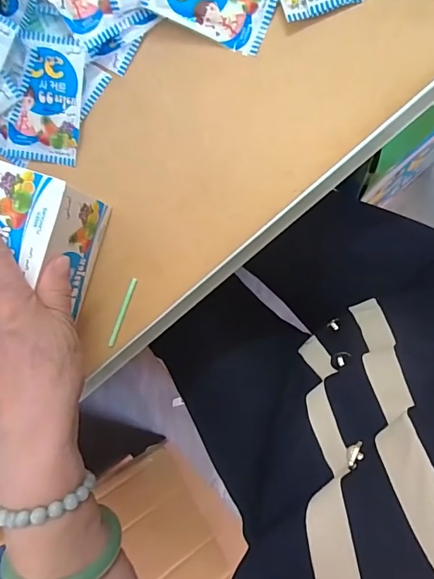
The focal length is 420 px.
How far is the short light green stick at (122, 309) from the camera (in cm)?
35.3
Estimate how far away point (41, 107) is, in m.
0.348
